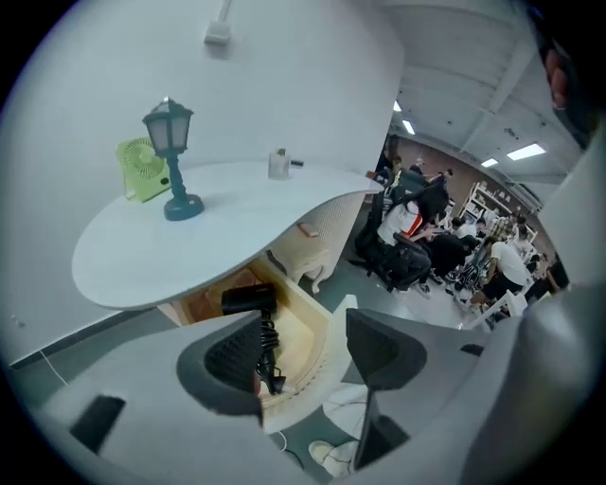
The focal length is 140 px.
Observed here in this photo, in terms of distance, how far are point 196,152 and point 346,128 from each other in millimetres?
1137

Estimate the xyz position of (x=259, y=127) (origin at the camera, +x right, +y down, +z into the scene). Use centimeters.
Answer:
(-22.1, -58.5, 60.4)

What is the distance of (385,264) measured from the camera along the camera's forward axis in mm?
1211

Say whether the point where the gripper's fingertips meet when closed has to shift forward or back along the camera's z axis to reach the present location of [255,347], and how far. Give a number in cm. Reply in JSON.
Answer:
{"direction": "back", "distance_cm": 3.4}

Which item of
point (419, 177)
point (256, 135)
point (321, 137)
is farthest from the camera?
point (419, 177)

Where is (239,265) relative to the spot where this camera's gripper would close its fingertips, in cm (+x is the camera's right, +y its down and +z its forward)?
(-9.1, -2.1, 6.4)

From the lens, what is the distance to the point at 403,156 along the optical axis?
13.712 feet

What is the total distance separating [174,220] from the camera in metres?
0.206

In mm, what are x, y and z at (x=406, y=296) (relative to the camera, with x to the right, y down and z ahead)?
(1217, 648, 1402)

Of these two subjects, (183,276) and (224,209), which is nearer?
(183,276)

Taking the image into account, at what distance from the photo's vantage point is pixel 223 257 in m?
0.177

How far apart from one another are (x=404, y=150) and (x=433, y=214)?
519.9 centimetres

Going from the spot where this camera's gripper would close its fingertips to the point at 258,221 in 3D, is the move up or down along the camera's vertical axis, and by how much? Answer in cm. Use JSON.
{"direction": "up", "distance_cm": 8.9}

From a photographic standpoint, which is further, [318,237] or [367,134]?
[367,134]

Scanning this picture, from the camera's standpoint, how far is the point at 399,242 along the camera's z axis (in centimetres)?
105.5

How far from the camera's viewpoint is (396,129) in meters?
3.783

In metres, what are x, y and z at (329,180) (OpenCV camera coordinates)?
(0.109, -0.255, 0.568)

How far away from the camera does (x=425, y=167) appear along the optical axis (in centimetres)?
385.1

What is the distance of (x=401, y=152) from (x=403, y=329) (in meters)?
6.405

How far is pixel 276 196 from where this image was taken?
13.44 inches

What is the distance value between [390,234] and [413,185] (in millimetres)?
2908

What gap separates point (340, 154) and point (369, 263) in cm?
119.6

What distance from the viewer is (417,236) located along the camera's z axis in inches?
41.30

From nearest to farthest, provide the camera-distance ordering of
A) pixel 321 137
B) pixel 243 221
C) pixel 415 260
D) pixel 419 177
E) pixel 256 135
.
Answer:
1. pixel 243 221
2. pixel 256 135
3. pixel 321 137
4. pixel 415 260
5. pixel 419 177

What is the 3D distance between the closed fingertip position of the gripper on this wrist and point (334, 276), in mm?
1135

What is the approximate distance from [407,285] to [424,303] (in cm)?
36.7

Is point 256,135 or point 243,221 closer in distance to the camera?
point 243,221
